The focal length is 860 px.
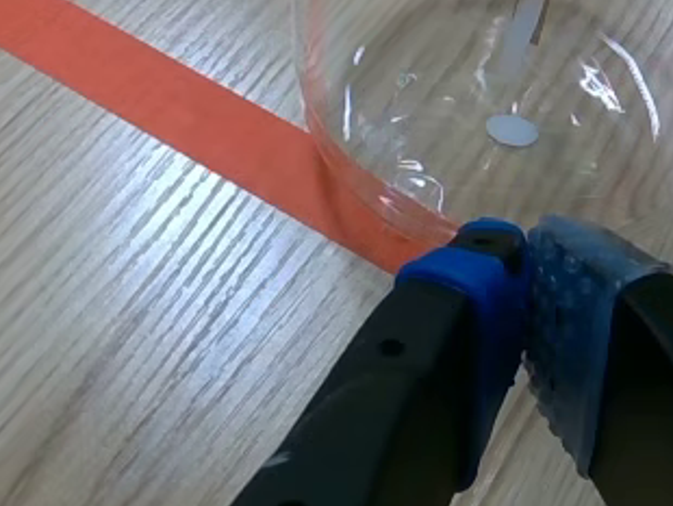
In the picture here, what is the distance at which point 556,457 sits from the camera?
160mm

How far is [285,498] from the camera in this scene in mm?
70

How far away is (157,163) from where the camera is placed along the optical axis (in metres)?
0.193

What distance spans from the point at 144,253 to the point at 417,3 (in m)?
0.089

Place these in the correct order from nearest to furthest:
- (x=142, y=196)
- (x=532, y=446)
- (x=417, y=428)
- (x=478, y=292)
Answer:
1. (x=417, y=428)
2. (x=478, y=292)
3. (x=532, y=446)
4. (x=142, y=196)

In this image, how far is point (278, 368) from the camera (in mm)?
170

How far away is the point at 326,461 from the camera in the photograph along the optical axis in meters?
0.074

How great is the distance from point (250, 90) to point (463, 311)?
119 millimetres

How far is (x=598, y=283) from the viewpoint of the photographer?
0.324 ft

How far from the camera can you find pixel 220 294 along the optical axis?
0.178 meters

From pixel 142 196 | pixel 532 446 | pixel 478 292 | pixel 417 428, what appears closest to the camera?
pixel 417 428

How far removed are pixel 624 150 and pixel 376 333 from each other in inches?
4.76

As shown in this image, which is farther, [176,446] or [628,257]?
[176,446]

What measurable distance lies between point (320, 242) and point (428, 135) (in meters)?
0.036

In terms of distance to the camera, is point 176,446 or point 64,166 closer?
point 176,446

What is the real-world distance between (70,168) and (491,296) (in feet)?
0.390

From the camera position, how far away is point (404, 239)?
0.182 metres

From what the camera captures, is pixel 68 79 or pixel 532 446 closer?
pixel 532 446

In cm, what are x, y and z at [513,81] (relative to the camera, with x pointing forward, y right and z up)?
(20.0, 4.2, 4.1)

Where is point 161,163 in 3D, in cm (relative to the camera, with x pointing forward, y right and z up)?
(19.3, -3.7, 2.0)

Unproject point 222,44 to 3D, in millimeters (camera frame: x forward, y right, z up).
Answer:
(209, -27, 50)

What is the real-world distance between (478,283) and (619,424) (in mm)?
24

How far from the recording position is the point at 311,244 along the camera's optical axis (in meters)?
0.183
